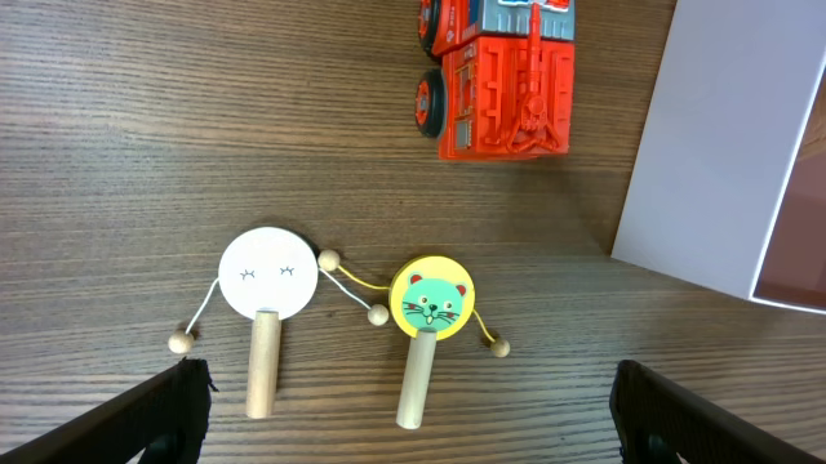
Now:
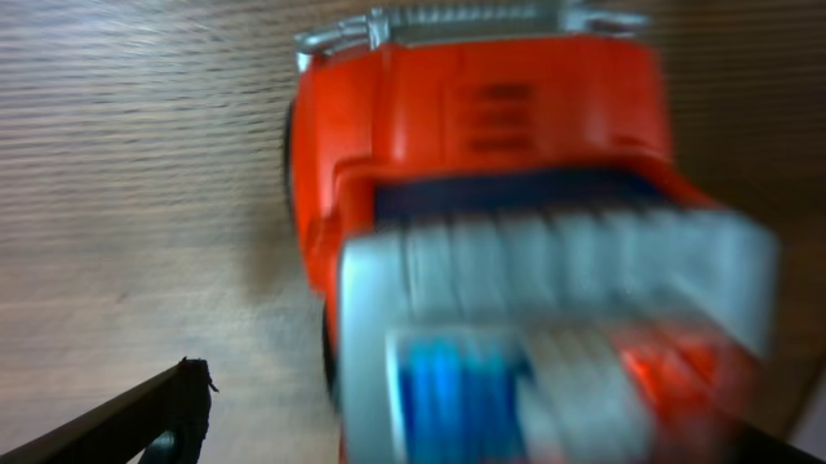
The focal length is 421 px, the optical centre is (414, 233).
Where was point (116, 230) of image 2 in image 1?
[322, 45]
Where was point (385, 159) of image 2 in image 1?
out of view
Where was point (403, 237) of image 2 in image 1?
out of view
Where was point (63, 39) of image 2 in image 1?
out of view
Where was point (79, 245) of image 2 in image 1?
[300, 51]
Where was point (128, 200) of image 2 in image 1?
[333, 31]
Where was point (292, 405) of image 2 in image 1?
[384, 171]
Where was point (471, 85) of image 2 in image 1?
out of view
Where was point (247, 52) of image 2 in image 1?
out of view
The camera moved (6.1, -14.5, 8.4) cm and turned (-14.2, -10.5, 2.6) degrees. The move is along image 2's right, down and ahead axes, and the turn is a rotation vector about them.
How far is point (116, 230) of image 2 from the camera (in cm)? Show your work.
In image 1: (322, 45)
Lens distortion: small
With the camera's turn undone = (322, 45) rotated by (14.2, 10.5, -2.6) degrees = (381, -88)
Disparity in y = -88 − 230 = -318 px
Pixels from centre = -88 − 233 = -321 px
Depth = (focal length × move down − pixels from centre × move ahead) ÷ disparity = (421 × (-14.5) − (-321) × 8.4) ÷ (-318) = (-6104.5 − (-2696.4)) ÷ (-318) = -3408.1 ÷ (-318) = 10.7 cm
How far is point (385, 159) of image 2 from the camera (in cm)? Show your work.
In image 1: out of view, so can't triangulate
Estimated depth ≈ 6.1 cm
